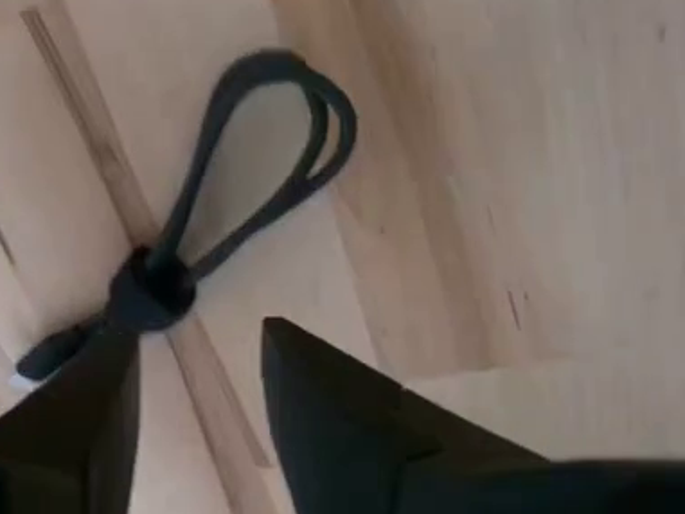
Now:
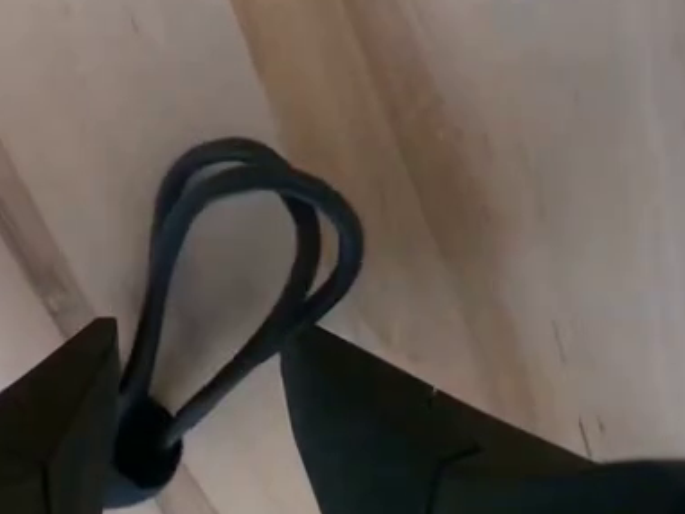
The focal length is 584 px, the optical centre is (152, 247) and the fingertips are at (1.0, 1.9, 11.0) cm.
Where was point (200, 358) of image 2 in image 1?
[215, 229]
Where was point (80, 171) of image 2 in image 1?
[137, 68]
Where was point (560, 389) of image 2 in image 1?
[492, 261]
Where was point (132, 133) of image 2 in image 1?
[178, 40]
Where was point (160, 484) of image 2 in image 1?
[177, 318]
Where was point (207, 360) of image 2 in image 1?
[219, 222]
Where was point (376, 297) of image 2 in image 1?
[352, 179]
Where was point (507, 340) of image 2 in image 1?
[451, 219]
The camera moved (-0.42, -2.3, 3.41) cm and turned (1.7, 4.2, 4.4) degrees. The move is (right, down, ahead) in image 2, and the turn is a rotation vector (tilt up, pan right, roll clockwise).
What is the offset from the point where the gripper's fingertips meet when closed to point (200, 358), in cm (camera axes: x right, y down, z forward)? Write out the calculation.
In image 1: (215, 229)
Lens distortion: small
With the camera's turn undone = (215, 229) rotated by (-1.7, -4.2, -4.4) degrees = (171, 243)
Parallax in y = 243 − 358 = -115 px
Pixels from centre = 243 − 247 = -4 px
Depth = (focal length × move down − pixels from centre × move ahead) ÷ parallax = (584 × (-2.3) − (-4) × 3.41) ÷ (-115) = (-1343.2 − (-13.64)) ÷ (-115) = -1329.56 ÷ (-115) = 11.6 cm
Right of the camera = (x − centre x) × depth ÷ focal length = (200 − 152) × 11.6 ÷ 584 = 1.0 cm
Down from the camera = (y − centre y) × depth ÷ focal length = (358 − 247) × 11.6 ÷ 584 = 2.2 cm
Offset = (right, down, depth) − fingertips = (1.0, 2.2, 11.6) − (1.0, 1.9, 11.0) = (0.0, 0.3, 0.6) cm
Would closing now pinch that exact spot? maybe
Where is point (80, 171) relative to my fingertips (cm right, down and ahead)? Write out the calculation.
In image 1: (137, 68)
Lens distortion: small
With the camera's turn undone = (137, 68) rotated by (-1.7, -4.2, -4.4) degrees = (81, 89)
Parallax in y = 89 − 171 = -82 px
Pixels from centre = 89 − 247 = -158 px
Depth = (focal length × move down − pixels from centre × move ahead) ÷ parallax = (584 × (-2.3) − (-158) × 3.41) ÷ (-82) = (-1343.2 − (-538.78)) ÷ (-82) = -804.42 ÷ (-82) = 9.8 cm
Right of the camera = (x − centre x) × depth ÷ focal length = (80 − 152) × 9.8 ÷ 584 = -1.2 cm
Down from the camera = (y − centre y) × depth ÷ focal length = (171 − 247) × 9.8 ÷ 584 = -1.3 cm
Offset = (right, down, depth) − fingertips = (-1.2, -1.3, 9.8) − (1.0, 1.9, 11.0) = (-2.2, -3.2, -1.2) cm
Would closing now pinch that exact spot? no
